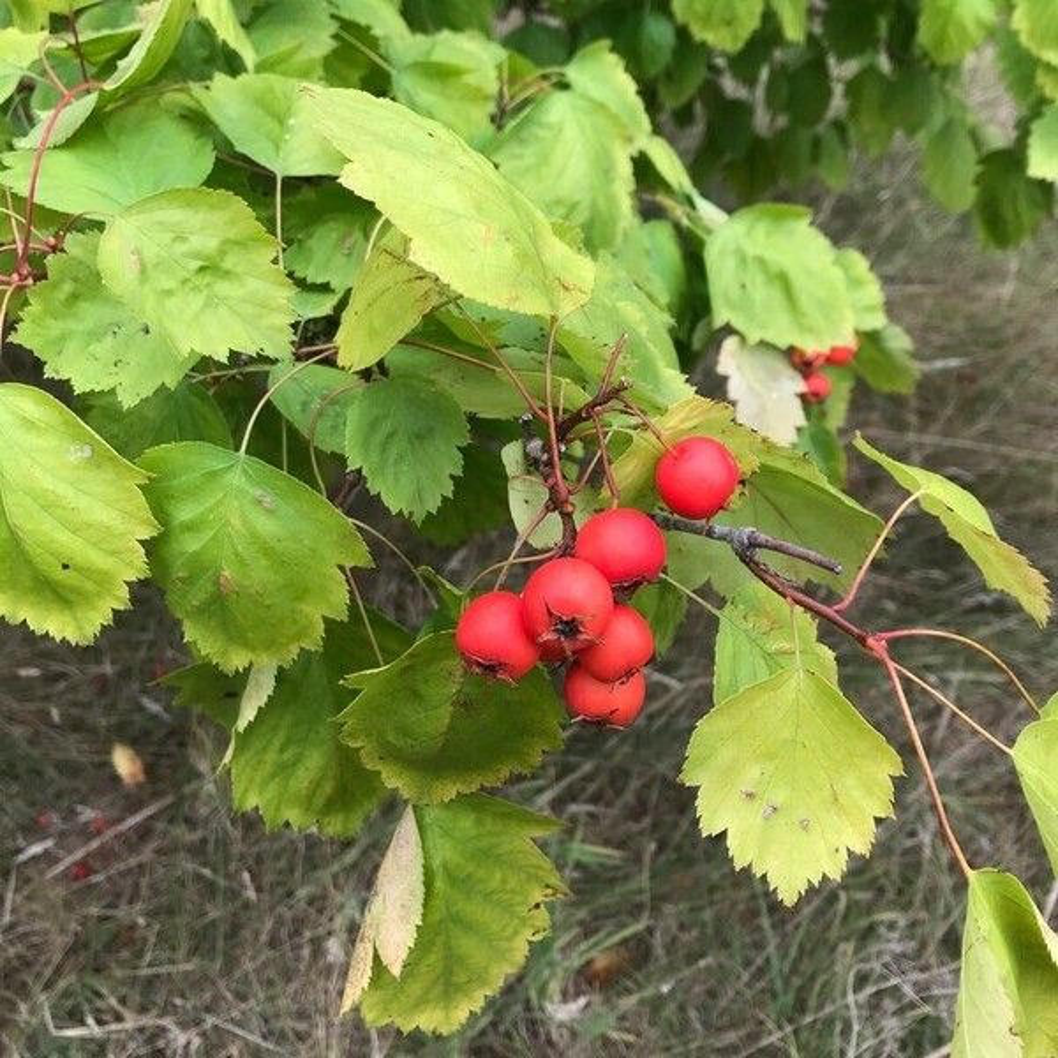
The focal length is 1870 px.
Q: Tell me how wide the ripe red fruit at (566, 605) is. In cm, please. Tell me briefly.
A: I'd say 1.4 centimeters.
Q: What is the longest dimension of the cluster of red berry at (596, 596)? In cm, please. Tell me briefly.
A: I'd guess 5.2 centimeters.
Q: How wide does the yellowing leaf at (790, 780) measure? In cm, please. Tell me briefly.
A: Looks like 3.6 centimeters.
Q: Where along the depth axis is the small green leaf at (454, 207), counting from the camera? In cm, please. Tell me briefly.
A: Maybe 29.9 centimeters.
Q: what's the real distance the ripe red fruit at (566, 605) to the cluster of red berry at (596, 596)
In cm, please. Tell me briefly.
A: Roughly 0.5 centimeters in a straight line.
